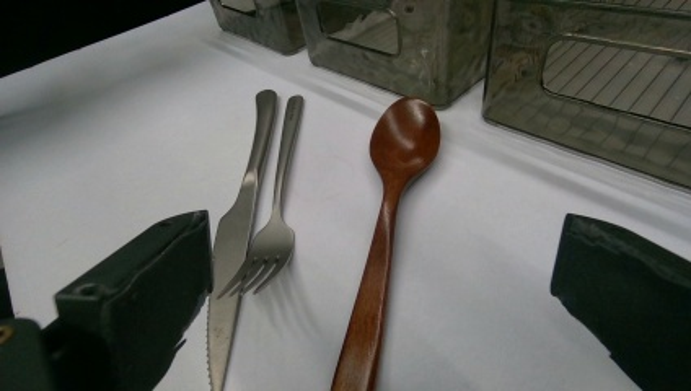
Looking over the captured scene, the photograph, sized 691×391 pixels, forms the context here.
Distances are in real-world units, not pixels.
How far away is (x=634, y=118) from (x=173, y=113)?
0.32 metres

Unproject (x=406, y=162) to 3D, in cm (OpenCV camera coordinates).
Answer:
(3.4, -1.8, 19.5)

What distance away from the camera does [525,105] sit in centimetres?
20.0

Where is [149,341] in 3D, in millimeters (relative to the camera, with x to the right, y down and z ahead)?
(-36, 27, 65)

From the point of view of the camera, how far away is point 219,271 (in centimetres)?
17.6

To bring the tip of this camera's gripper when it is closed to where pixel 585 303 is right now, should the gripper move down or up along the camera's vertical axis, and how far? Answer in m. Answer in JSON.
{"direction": "down", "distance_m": 0.017}

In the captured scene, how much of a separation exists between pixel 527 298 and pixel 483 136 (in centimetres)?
10.8

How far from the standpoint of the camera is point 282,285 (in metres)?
0.17

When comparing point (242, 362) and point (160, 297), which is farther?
point (242, 362)

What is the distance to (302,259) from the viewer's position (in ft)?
0.58

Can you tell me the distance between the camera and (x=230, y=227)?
0.20 m

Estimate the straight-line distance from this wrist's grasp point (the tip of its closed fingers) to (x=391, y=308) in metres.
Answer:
0.06

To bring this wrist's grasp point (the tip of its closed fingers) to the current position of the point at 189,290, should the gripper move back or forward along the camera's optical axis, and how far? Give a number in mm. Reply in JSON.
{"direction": "back", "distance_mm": 34}

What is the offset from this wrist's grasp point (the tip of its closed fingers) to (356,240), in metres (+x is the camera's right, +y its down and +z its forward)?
(-0.003, 0.016, 0.065)

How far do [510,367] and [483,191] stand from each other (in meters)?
0.09

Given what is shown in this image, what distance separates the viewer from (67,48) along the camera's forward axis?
494 mm

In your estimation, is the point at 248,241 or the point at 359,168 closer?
the point at 248,241

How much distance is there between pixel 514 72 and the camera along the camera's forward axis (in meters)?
0.19

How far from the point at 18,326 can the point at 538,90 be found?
0.22 meters

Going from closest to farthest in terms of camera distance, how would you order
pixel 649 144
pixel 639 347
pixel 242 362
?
pixel 639 347
pixel 242 362
pixel 649 144

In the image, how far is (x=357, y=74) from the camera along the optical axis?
0.929ft

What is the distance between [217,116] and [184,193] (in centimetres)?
8.8

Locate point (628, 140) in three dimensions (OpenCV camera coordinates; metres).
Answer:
(0.138, -0.027, 0.172)

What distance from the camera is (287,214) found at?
0.20 m

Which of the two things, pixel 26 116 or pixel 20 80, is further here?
pixel 20 80

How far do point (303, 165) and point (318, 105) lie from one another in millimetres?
70

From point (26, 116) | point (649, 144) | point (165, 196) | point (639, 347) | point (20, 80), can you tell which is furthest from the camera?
point (20, 80)
